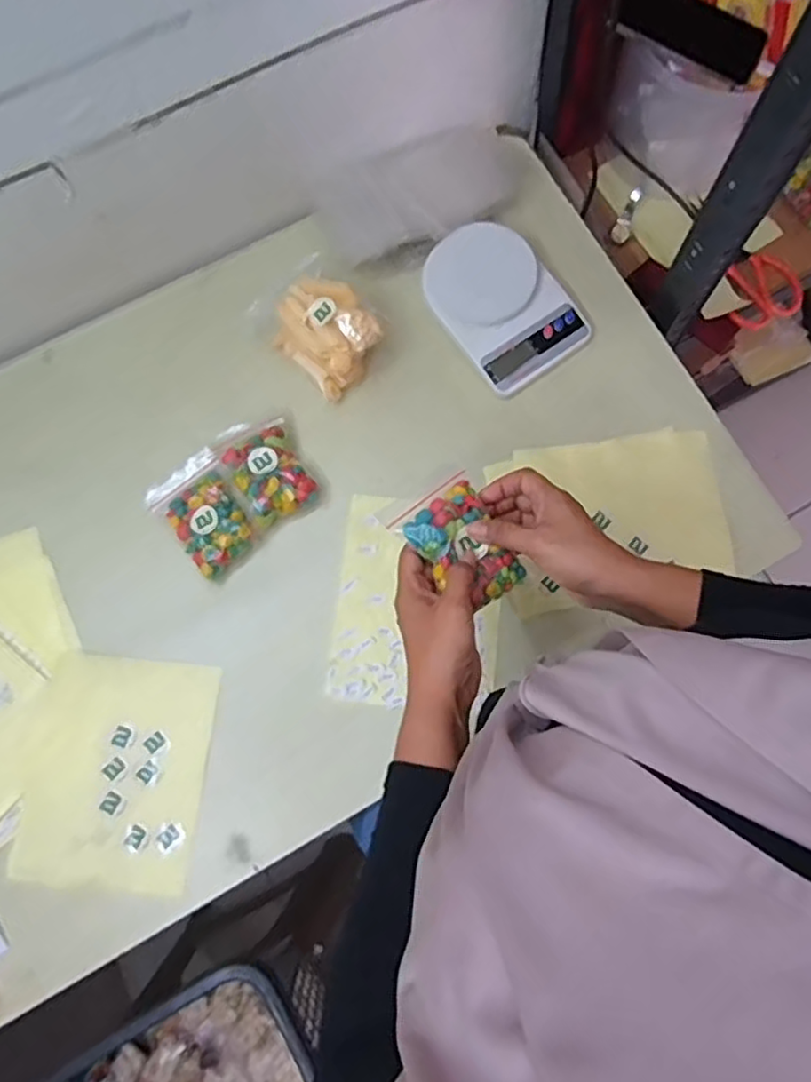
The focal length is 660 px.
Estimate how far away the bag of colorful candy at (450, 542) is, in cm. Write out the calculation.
Endpoints: (424, 497), (496, 600)
True size ~ 10.1 cm
Apparent size = sqrt((496 - 424)**2 + (600 - 497)**2) = 126 px
Depth = focal length * true size / apparent size = 660 * 10.1 / 126 = 52.9 cm
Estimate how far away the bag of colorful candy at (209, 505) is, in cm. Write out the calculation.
Endpoints: (174, 470), (244, 557)
True size ~ 11.4 cm
Apparent size = sqrt((244 - 174)**2 + (557 - 470)**2) = 112 px
Depth = focal length * true size / apparent size = 660 * 11.4 / 112 = 67.2 cm
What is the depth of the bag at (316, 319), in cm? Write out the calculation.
Endpoints: (276, 285), (364, 375)
True size ~ 13.3 cm
Apparent size = sqrt((364 - 276)**2 + (375 - 285)**2) = 126 px
Depth = focal length * true size / apparent size = 660 * 13.3 / 126 = 69.7 cm
